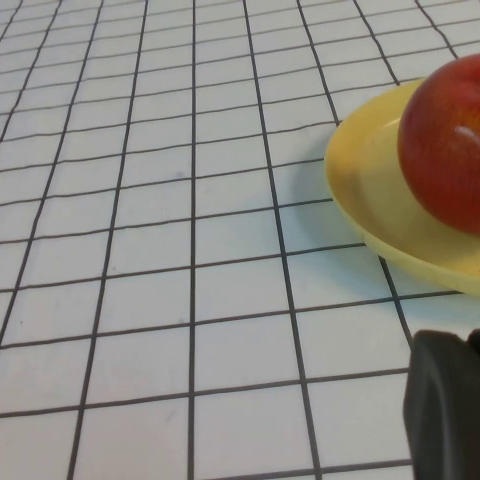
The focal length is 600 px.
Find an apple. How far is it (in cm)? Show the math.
Position in the image: (479, 140)
Endpoints: (473, 55), (473, 234)
Span in pixels = 234 - 55 = 179 px
Real span: about 8.1 cm
Depth = focal length * real span / span in pixels = 600 * 8.1 / 179 = 27.2 cm
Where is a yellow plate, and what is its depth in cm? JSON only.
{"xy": [379, 210], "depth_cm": 32.9}
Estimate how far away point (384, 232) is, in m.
0.316
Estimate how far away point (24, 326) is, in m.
0.313
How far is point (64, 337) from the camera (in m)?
0.303
